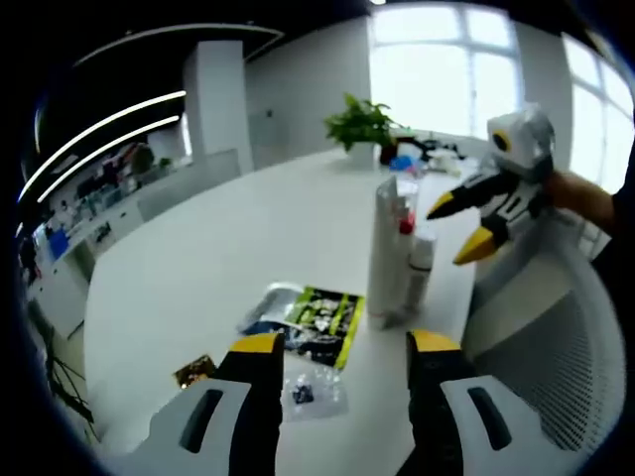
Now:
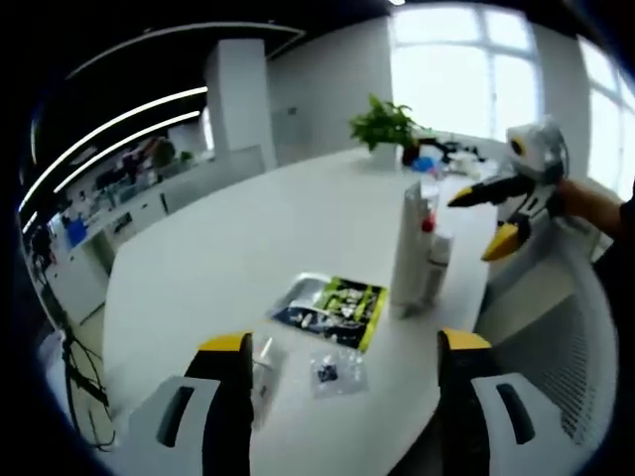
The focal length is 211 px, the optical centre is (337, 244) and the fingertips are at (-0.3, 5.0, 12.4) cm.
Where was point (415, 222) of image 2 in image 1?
[390, 222]
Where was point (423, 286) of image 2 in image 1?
[404, 293]
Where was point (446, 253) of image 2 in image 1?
[429, 257]
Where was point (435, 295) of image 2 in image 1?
[418, 302]
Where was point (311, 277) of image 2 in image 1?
[282, 286]
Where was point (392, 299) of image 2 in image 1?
[370, 309]
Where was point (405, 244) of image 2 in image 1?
[380, 246]
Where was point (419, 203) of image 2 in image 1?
[394, 202]
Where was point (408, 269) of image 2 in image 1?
[385, 273]
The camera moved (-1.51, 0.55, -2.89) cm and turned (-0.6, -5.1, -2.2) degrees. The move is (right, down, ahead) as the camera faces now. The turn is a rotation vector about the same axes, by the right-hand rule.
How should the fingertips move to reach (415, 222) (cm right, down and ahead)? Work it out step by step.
Match in image 1: (390, 222)
Lens distortion: small
Without the rotation = (390, 222) rotated by (0.6, 5.1, 2.2) degrees = (411, 222)
Shift in x = 411 - 415 = -4 px, too small to triangulate
Depth ≈ 19.6 cm
Right of the camera ≈ 7.5 cm
Down from the camera ≈ -2.1 cm
Offset = (right, down, depth) - fingertips = (7.5, -2.1, 19.6) - (-0.3, 5.0, 12.4) = (7.8, -7.1, 7.2) cm
Between the fingers? no
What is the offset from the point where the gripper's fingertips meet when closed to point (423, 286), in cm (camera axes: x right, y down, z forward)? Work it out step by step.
Match in image 1: (404, 293)
Lens distortion: small
Without the rotation = (404, 293) rotated by (0.6, 5.1, 2.2) degrees = (423, 295)
Shift in y = 295 - 286 = 9 px, too small to triangulate
Depth ≈ 26.7 cm
Right of the camera ≈ 11.6 cm
Down from the camera ≈ 5.7 cm
Offset = (right, down, depth) - fingertips = (11.6, 5.7, 26.7) - (-0.3, 5.0, 12.4) = (11.9, 0.7, 14.3) cm
Between the fingers? no
